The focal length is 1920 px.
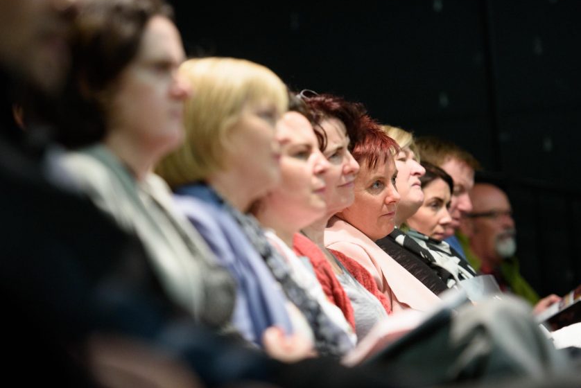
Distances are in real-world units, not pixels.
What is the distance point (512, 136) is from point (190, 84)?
6382 millimetres

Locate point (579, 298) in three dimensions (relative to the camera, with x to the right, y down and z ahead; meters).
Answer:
(0.86, 0.31, 5.69)

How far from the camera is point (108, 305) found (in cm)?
203

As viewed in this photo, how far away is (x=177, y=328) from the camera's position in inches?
87.5

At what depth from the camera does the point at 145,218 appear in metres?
2.74

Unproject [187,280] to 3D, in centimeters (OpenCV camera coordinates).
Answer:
(-14, 12, 265)

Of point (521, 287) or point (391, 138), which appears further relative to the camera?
point (521, 287)

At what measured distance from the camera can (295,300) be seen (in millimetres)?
3449

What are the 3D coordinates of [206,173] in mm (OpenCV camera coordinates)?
(-150, -36, 3420)

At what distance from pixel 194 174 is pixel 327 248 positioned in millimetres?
1519

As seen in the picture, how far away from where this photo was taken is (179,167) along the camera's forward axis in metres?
3.41

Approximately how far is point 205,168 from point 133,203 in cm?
67

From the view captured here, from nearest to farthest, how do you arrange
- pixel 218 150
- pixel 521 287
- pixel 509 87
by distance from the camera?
pixel 218 150, pixel 521 287, pixel 509 87

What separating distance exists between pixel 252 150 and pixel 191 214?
0.91 ft

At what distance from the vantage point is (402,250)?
18.5ft

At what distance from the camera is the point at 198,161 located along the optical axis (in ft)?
11.2

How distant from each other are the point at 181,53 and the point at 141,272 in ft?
2.95

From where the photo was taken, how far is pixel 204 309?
109 inches

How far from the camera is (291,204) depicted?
3880 millimetres

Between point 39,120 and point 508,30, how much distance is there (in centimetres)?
674

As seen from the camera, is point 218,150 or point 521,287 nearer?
point 218,150

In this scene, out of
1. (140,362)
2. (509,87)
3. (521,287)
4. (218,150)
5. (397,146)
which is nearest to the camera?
(140,362)

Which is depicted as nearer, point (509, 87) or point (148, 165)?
point (148, 165)
